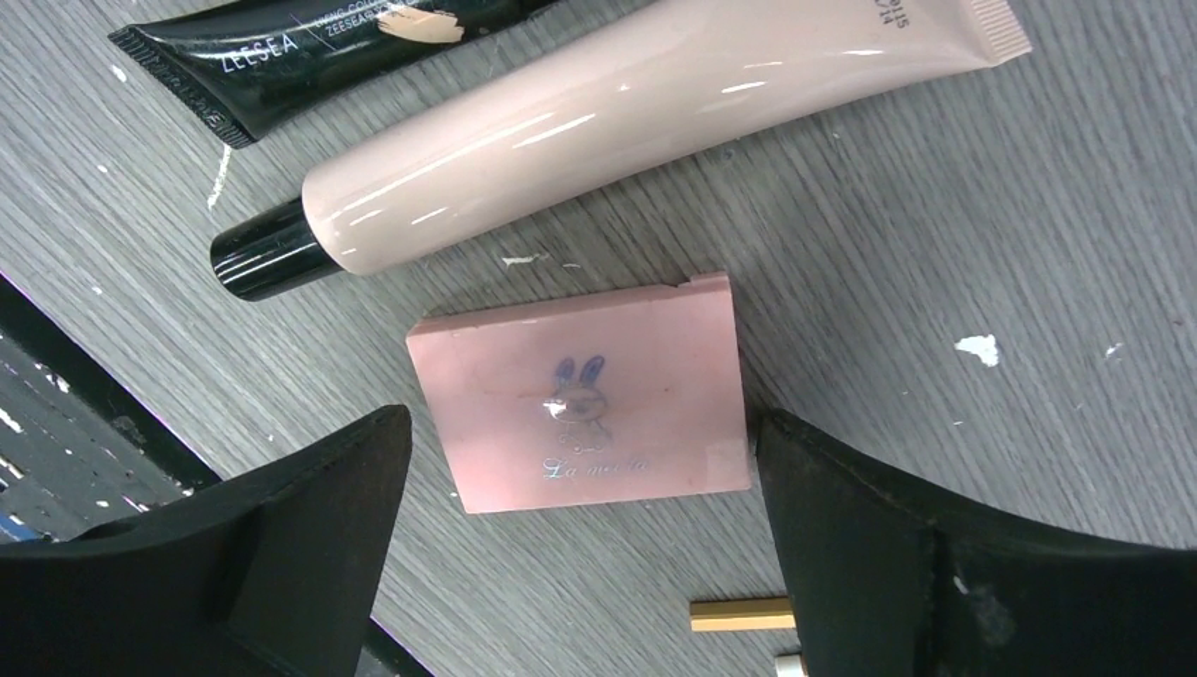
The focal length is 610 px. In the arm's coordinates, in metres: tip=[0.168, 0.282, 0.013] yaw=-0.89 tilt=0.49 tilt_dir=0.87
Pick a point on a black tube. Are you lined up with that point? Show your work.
Black tube: pixel (256, 57)
Going straight down, the gripper lands at: (578, 419)
Error right in the image ≈ -0.055 m
Error up in the image ≈ 0.081 m
Image right, in the arm's axes = (cos(yaw), sin(yaw)) = (cos(-0.89), sin(-0.89)) = (0.629, -0.777)
Image up, in the arm's axes = (-sin(yaw), cos(yaw)) = (0.777, 0.629)
Move = error right × image right + error up × image up = -0.055 × (0.629, -0.777) + 0.081 × (0.777, 0.629) = (0.028, 0.094) m
New position = tip + move = (0.168, 0.282) + (0.028, 0.094) = (0.196, 0.376) m
Length of the move = √(0.028² + 0.094²) = 0.098 m
Lined up (within 0.02 m)? 0.098 ≥ 0.02, so no
